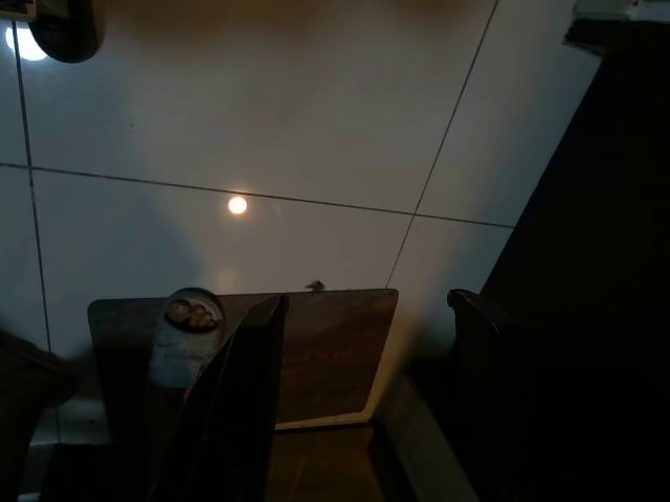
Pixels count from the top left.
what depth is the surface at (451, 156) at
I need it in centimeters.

around 71.3 cm

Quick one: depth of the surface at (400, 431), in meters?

around 0.987 m

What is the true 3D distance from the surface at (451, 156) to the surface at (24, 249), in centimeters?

around 67.1 cm

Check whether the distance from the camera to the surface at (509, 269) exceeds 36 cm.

yes

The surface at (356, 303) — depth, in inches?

around 32.6 in

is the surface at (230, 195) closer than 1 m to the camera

yes

